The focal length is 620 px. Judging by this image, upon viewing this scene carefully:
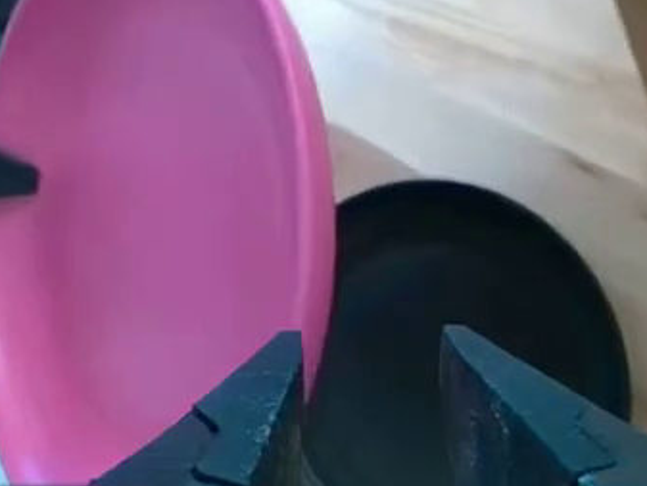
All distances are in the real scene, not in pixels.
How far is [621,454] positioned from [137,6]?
0.21m

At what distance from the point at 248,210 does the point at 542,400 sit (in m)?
0.12

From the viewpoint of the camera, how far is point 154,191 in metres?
0.22

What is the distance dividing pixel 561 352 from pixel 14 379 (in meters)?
0.23

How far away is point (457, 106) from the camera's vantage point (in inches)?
13.26

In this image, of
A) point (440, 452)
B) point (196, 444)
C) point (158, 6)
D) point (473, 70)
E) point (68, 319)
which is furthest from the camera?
point (473, 70)

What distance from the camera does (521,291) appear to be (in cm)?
29.4

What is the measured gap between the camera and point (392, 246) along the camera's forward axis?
332 mm

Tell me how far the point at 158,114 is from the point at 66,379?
0.11 meters

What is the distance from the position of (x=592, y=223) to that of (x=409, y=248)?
89mm

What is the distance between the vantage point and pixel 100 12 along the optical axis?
0.23 m

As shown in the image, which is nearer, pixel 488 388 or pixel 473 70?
pixel 488 388

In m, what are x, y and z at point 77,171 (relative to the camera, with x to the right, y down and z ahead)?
(-0.100, -0.029, 0.250)

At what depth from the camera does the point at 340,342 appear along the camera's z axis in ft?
1.12

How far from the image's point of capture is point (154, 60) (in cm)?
21.3

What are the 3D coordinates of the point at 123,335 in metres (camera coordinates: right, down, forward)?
(-0.073, 0.034, 0.226)

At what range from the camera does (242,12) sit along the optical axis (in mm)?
173

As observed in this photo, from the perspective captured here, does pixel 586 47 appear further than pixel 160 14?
Yes

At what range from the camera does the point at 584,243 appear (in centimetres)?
29.2

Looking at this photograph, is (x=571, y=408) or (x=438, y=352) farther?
(x=438, y=352)

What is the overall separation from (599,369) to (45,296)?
235 millimetres

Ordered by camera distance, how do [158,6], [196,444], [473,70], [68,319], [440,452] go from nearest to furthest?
[196,444], [158,6], [68,319], [440,452], [473,70]

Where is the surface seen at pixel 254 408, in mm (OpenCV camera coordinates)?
(-8, 20, 73)
